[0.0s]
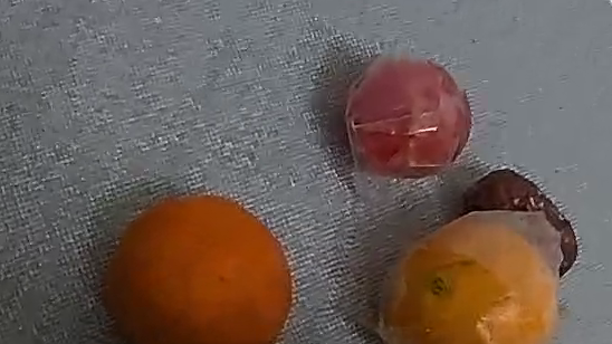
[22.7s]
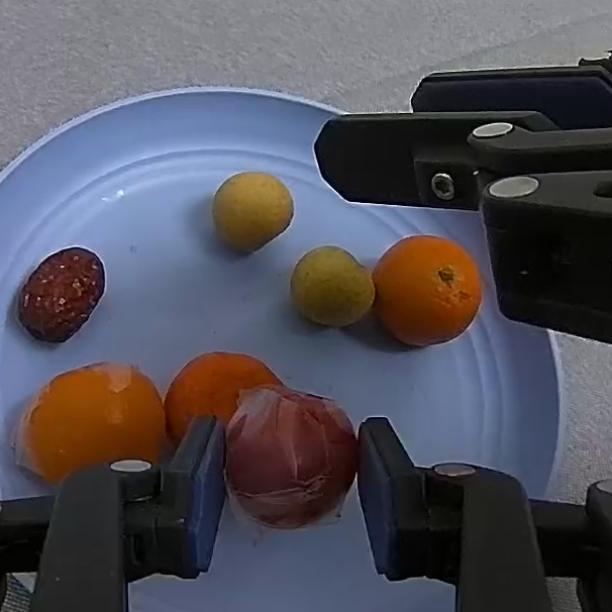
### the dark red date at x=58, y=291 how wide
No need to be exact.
approximately 23 millimeters

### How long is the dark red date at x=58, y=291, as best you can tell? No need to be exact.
approximately 33 millimeters

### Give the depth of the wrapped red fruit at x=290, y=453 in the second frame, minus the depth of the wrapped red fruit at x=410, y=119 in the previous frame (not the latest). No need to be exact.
-58 millimeters

